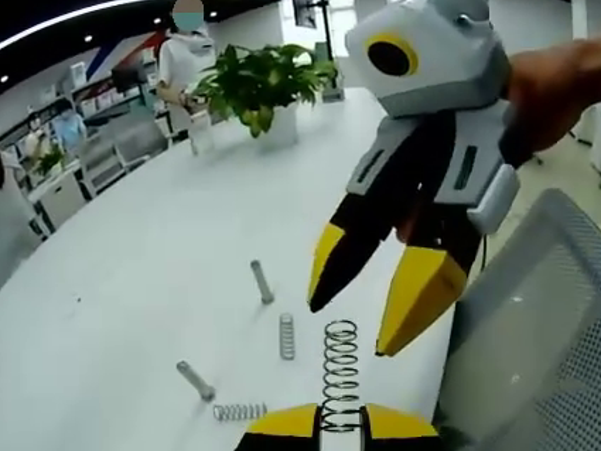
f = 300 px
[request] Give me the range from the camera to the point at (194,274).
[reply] about 430 millimeters
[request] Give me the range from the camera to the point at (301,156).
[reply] about 764 millimeters
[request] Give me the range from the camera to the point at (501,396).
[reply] about 176 millimeters
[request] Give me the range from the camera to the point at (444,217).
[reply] about 116 millimeters
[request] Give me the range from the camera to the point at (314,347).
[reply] about 287 millimeters
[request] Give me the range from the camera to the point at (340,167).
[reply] about 662 millimeters
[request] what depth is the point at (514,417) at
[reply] about 148 millimeters
